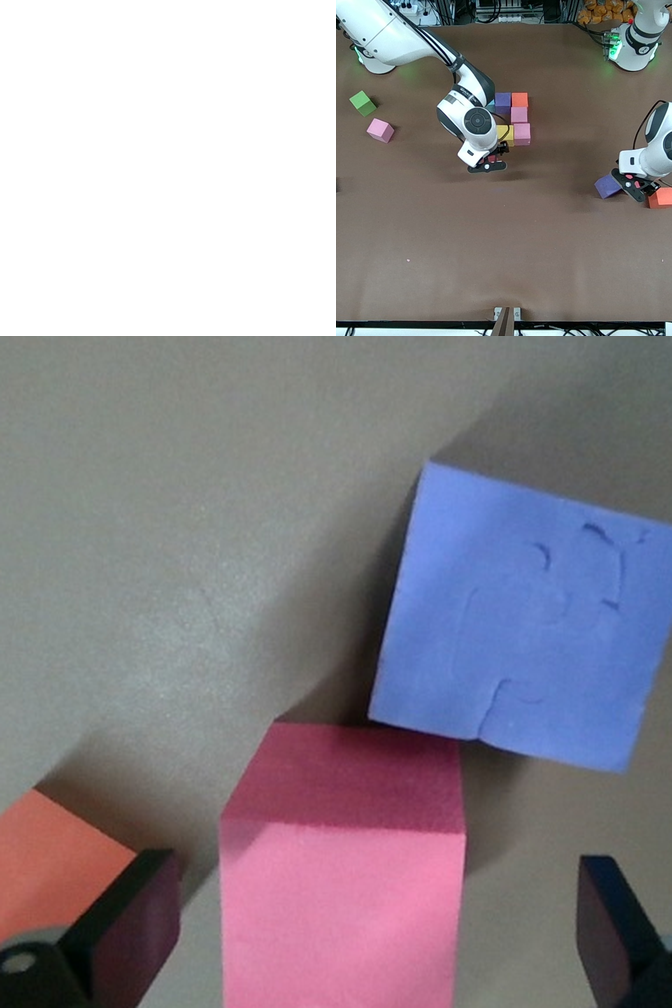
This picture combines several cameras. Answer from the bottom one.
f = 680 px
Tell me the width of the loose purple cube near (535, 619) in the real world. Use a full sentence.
Side to side, the width of the loose purple cube near (535, 619) is about 6 centimetres.
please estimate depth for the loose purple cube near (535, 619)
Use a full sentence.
The loose purple cube near (535, 619) has a depth from the camera of 15 centimetres.
